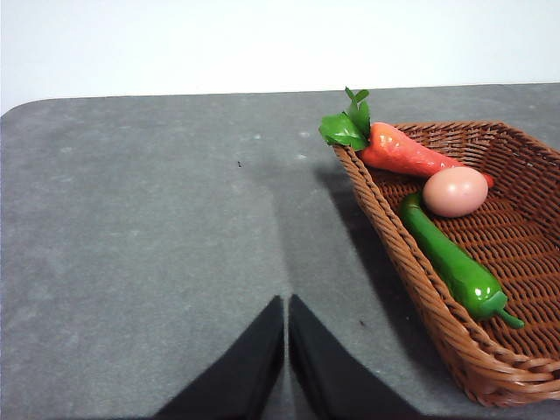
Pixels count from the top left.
If this image were split down the middle into two tiles, which tile would hold the green pepper at (473, 286), right or left? Answer: right
To get the pinkish egg-like ball out of the picture by the shortest sideways route, do I slide it left or right? Answer: right
